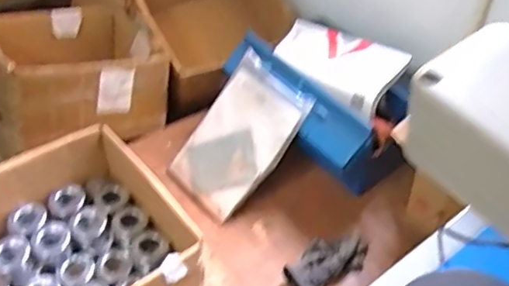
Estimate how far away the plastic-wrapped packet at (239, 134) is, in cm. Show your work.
Opposite edges: (280, 79), (199, 201)
True span ≈ 28.4 cm
Span in pixels = sqrt((280 - 199)^2 + (201 - 79)^2) = 146 px
Focal length ≈ 580 px
Depth = focal length * true span / span in pixels = 580 * 28.4 / 146 = 112.8 cm
